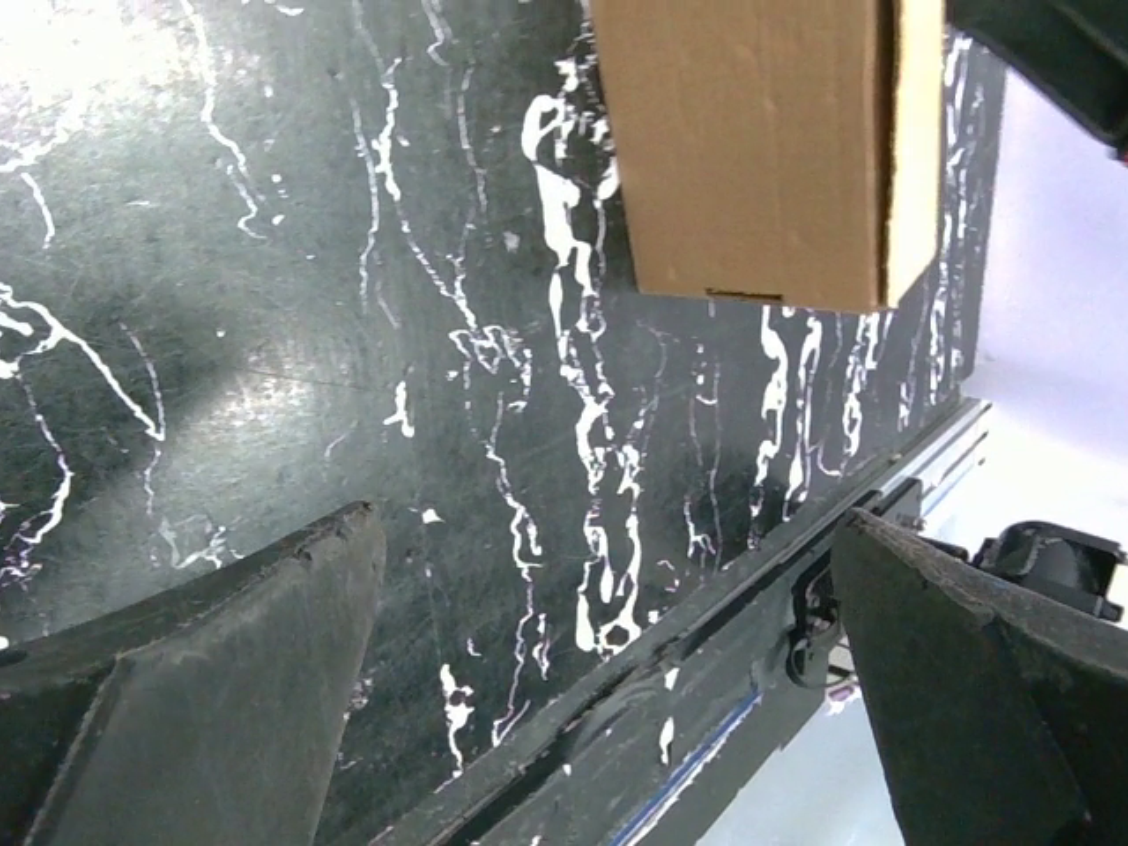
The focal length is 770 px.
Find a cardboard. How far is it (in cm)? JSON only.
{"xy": [772, 96], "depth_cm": 22.0}
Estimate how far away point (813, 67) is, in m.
0.210
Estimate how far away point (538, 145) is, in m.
0.236
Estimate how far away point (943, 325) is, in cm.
59.6
